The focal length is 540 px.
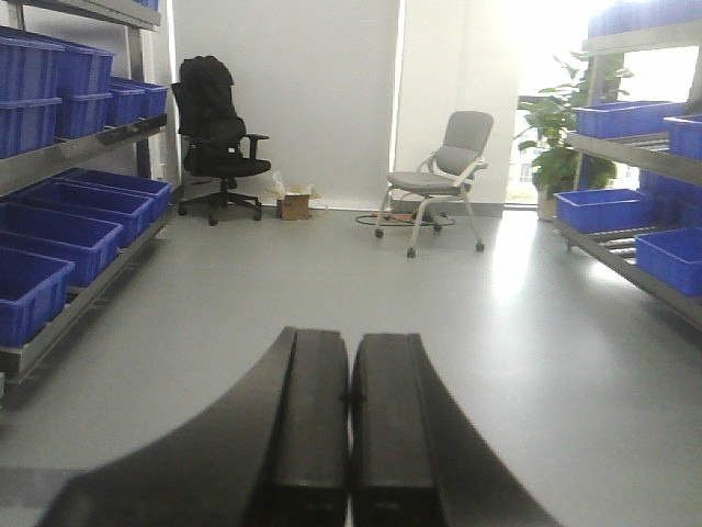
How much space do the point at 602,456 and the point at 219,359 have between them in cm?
128.1

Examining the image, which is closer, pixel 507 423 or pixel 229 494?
pixel 229 494

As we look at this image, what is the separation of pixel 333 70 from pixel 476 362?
2.697 m

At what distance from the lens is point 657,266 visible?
7.765ft

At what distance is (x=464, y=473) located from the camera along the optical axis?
74 millimetres

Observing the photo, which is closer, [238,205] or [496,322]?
[496,322]

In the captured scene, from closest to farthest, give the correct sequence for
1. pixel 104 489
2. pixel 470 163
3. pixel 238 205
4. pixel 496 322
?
1. pixel 104 489
2. pixel 496 322
3. pixel 470 163
4. pixel 238 205

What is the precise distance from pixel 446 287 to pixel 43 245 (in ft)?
5.988

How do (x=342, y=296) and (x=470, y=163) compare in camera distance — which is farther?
(x=470, y=163)

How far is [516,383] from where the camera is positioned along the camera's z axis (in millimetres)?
1921

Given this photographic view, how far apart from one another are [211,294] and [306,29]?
7.550 ft

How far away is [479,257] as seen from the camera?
129.01 inches

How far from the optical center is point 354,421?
8.8 cm

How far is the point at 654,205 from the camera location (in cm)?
308.3

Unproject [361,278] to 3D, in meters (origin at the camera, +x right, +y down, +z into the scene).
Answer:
(0.122, 0.205, 2.855)

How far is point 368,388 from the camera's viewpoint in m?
0.093

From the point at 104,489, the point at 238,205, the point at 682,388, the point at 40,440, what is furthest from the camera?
the point at 238,205

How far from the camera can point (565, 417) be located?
5.695 ft

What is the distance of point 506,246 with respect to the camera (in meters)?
3.501

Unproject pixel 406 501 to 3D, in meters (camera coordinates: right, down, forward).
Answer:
(0.009, 0.034, 0.072)

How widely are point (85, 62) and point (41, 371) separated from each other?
3.582 ft

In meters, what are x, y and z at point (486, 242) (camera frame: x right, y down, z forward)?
(0.971, 0.018, 3.569)

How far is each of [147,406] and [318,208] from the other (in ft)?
8.903
